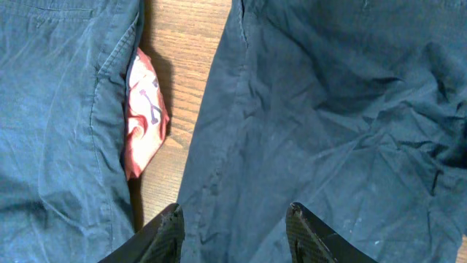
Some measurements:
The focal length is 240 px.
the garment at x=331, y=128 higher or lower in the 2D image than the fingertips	Higher.
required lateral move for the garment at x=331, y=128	Right.
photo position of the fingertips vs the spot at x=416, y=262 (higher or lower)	Higher.
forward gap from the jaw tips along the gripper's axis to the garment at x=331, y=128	168mm.
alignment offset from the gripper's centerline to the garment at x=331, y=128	Right by 108mm and down by 41mm.
